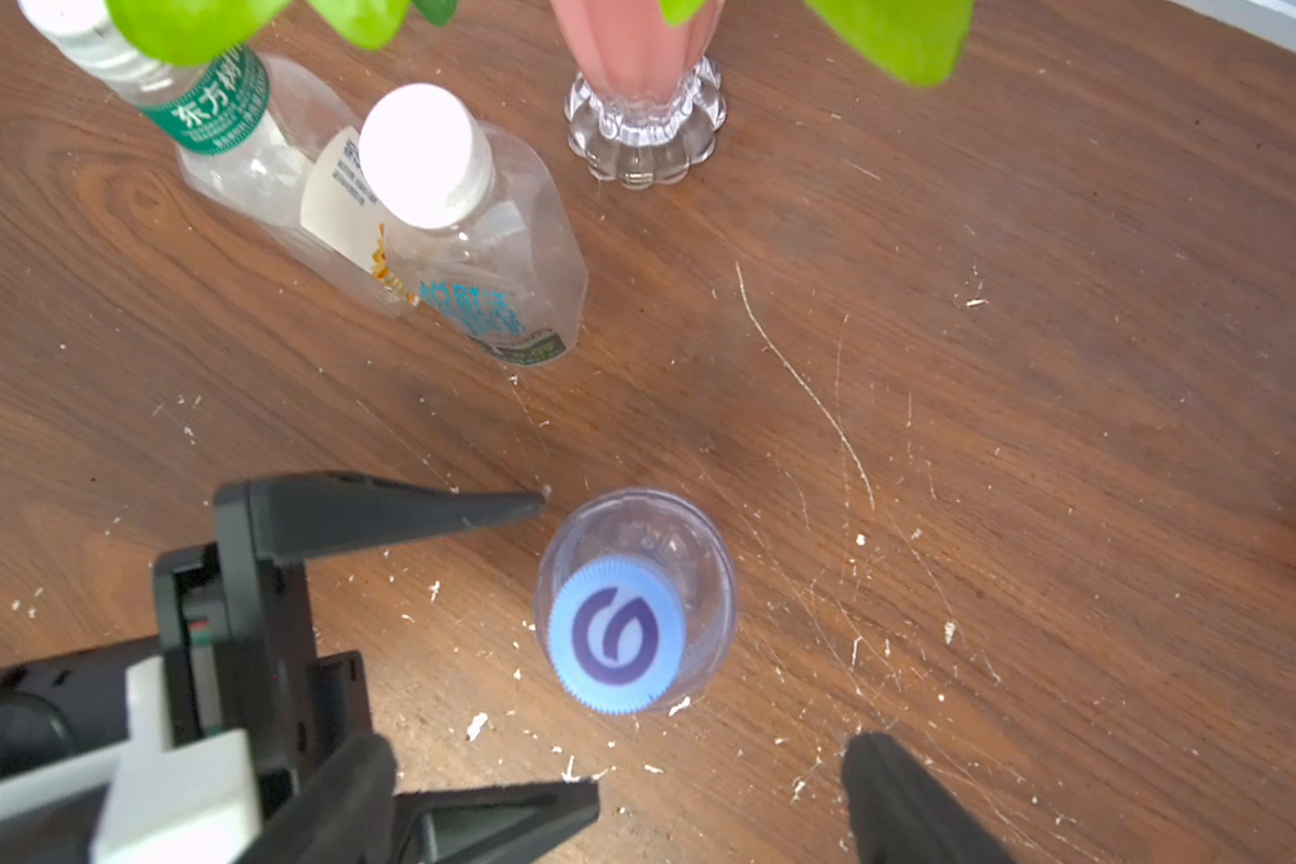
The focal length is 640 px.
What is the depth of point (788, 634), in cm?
33.2
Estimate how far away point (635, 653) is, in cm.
14.6
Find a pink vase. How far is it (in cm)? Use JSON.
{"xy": [646, 105], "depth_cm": 32.8}
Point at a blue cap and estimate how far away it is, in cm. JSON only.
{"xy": [620, 620], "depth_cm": 14.9}
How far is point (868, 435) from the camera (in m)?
0.347
